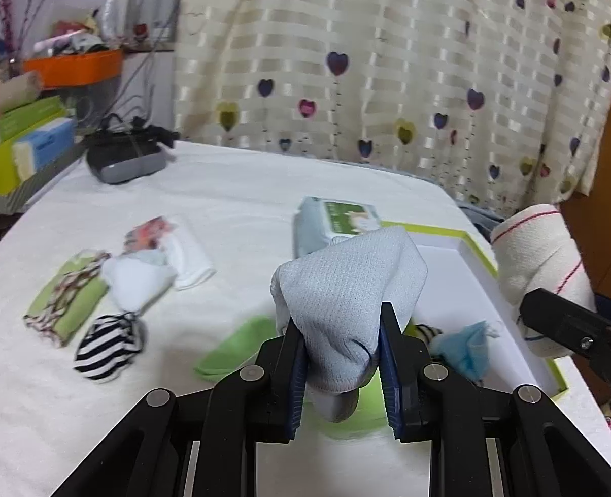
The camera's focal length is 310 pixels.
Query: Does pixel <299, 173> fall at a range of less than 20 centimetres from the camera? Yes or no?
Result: no
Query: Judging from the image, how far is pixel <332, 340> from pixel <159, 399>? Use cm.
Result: 6 centimetres
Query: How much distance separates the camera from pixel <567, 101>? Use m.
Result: 0.64 metres
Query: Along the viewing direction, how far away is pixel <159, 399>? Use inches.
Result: 3 inches
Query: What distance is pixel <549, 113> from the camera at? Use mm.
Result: 715 millimetres
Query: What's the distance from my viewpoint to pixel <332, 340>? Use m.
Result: 0.10 metres
